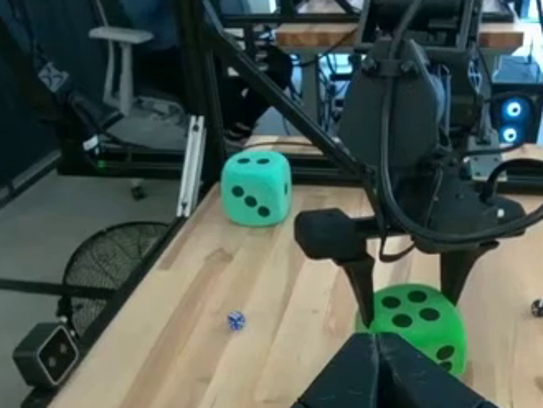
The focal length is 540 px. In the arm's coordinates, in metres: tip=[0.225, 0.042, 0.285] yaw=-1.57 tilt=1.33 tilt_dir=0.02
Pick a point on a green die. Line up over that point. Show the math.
Green die: at (418, 314)
Where the gripper would land: below the picture
Gap right in the picture: about 0.044 m
Gap up in the picture: about 0.271 m
Picture right, in the arm's axes = (cos(yaw), sin(yaw)) = (cos(-1.57), sin(-1.57)) = (0.001, -1.000)
Picture up, in the arm's axes = (-sin(yaw), cos(yaw)) = (1.000, 0.001)
Move = gap right * picture right + gap up * picture up = 0.044 * (0.001, -1.000) + 0.271 * (1.000, 0.001) = (0.271, -0.044) m
New position = tip + move = (0.225, 0.042) + (0.271, -0.044) = (0.496, -0.002) m
Distance to move = sqrt(0.271^2 + (-0.044)^2) = 0.275 m
Already lined up (within 0.02 m)? 0.275 >= 0.02, so no
